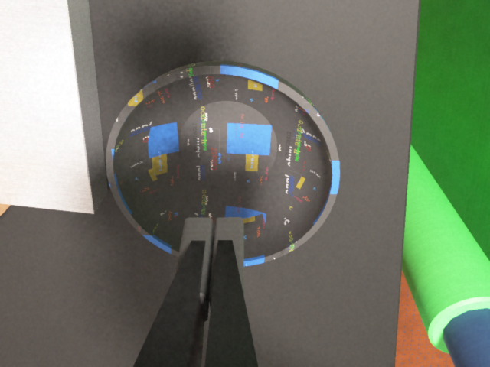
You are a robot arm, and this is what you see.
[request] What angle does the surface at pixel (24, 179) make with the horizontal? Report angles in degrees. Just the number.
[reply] 0
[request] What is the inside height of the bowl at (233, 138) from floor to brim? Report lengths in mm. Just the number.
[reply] 52
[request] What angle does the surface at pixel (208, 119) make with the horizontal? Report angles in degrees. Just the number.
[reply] 0
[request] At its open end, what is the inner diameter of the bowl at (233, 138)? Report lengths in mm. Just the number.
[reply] 150
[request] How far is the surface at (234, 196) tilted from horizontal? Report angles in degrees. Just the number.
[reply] 31
